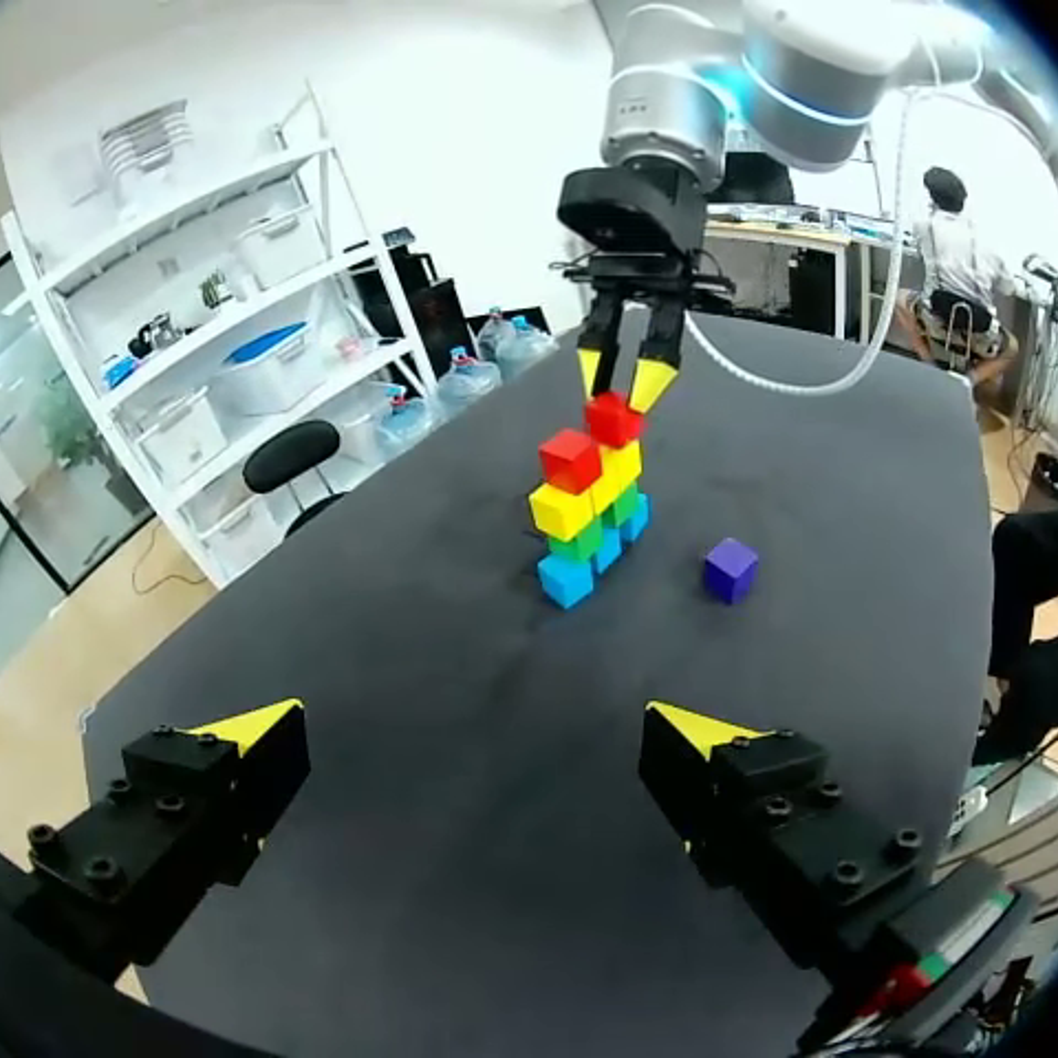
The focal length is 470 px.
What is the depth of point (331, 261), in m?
1.36
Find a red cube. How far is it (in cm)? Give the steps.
Position in the image: (569, 452)
Opposite edges: (570, 430), (570, 492)
Span in pixels = 492 − 430 = 62 px
Physical span ≈ 4.2 cm
Distance = focal length × physical span / span in pixels = 470 × 4.2 / 62 = 31.8 cm
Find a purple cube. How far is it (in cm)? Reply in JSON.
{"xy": [730, 567], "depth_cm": 29.3}
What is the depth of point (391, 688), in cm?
34.2
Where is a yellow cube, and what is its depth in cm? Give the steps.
Position in the image: (560, 512)
Opposite edges: (529, 506), (589, 521)
Span in pixels = √((589 − 529)² + (521 − 506)²) = 62 px
Physical span ≈ 4.3 cm
Distance = focal length × physical span / span in pixels = 470 × 4.3 / 62 = 32.6 cm
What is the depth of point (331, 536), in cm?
51.8
